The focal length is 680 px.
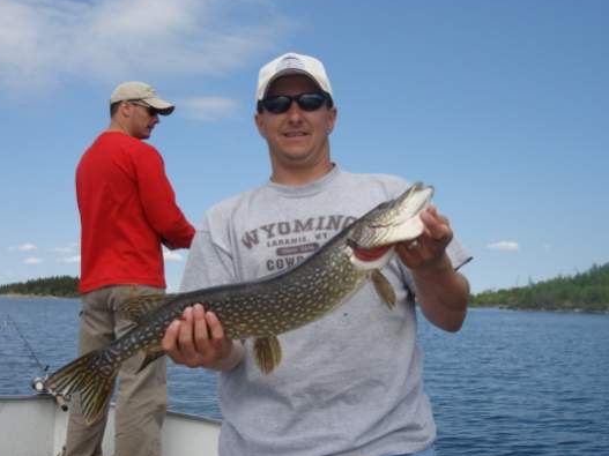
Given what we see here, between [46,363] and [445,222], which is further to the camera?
[46,363]

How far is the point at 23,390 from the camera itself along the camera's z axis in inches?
763

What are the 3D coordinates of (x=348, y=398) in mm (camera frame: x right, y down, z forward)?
(152, 593, 2333)

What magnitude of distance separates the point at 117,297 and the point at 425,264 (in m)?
2.93

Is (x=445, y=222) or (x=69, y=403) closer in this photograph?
(x=445, y=222)

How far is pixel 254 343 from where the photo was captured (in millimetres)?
2436

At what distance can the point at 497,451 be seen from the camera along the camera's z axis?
563 inches

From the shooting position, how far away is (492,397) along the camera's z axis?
22.1 meters

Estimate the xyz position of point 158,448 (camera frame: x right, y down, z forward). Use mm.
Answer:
(-1058, 1604, 4866)

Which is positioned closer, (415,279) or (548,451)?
(415,279)

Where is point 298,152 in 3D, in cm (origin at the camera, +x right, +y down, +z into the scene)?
(-2, -29, 259)

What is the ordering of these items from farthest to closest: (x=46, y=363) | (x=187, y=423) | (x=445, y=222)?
(x=46, y=363) > (x=187, y=423) > (x=445, y=222)

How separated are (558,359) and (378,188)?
3715cm

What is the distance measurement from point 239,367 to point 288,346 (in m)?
0.22

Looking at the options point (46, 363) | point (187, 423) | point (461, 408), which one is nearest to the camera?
point (187, 423)

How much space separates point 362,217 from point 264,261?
44cm

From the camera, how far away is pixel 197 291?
102 inches

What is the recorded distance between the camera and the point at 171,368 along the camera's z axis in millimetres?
26724

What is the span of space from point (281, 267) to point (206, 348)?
0.42 meters

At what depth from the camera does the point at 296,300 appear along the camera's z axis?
2.48 meters

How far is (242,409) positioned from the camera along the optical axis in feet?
7.95

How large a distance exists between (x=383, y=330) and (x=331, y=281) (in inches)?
10.2

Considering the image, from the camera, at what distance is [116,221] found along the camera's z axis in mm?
4751
